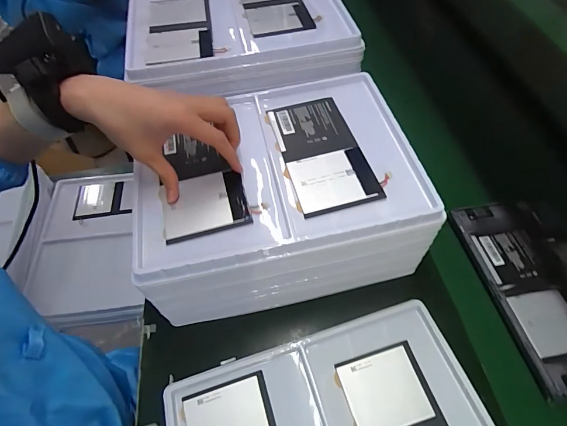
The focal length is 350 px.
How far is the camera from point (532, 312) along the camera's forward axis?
434 millimetres

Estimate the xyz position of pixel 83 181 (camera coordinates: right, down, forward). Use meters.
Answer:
(-0.440, -0.069, 0.772)

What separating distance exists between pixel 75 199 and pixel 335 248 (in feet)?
2.108

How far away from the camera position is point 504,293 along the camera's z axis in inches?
17.53

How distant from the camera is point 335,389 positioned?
0.391 m

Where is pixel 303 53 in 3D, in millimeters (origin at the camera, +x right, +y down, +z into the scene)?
(26, -215, 475)

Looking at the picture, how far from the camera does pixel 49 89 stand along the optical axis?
31.4cm

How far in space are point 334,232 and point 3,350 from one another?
28.8 cm

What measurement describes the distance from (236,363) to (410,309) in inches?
8.67

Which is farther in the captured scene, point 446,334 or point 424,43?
point 424,43

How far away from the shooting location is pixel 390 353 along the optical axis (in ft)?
1.336

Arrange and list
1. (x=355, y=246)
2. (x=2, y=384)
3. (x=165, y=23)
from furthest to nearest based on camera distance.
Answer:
(x=165, y=23)
(x=355, y=246)
(x=2, y=384)

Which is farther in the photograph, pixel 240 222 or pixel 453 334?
pixel 453 334

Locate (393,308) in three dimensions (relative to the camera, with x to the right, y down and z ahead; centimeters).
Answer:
(13.6, 11.9, 43.7)

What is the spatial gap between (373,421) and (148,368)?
0.864ft

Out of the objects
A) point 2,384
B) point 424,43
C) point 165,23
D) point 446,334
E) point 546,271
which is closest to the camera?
point 2,384

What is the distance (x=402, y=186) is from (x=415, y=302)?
0.152 metres

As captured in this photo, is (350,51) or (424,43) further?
(424,43)

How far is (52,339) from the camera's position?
32.1cm

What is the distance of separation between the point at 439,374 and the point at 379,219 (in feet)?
0.635

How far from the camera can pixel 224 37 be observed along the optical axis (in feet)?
1.733

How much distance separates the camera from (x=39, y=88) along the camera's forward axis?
314 mm

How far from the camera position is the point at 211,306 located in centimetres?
41.6
